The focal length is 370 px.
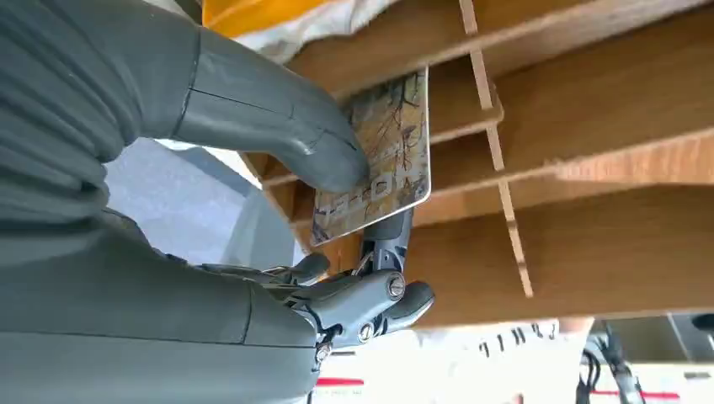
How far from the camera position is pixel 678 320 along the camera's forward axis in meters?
1.989
